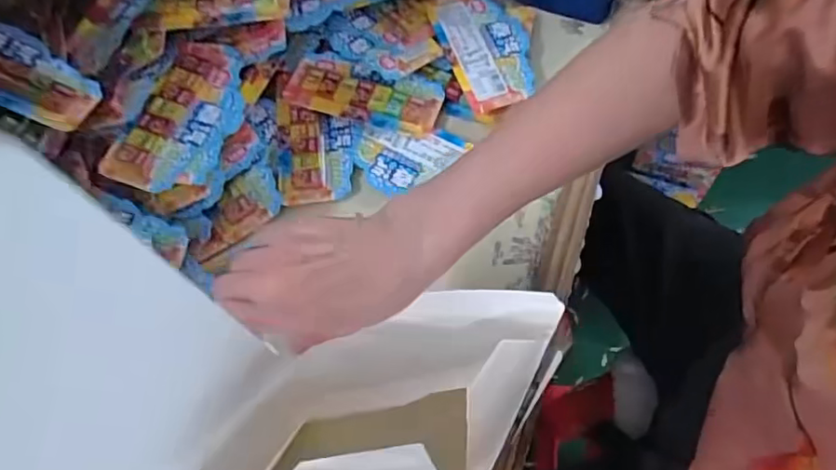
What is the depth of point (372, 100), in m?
0.540
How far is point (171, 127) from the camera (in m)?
0.490
